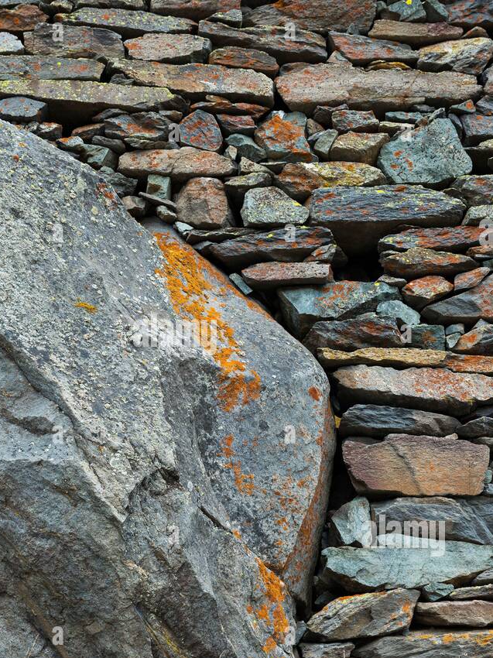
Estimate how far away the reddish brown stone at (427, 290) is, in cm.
562.1
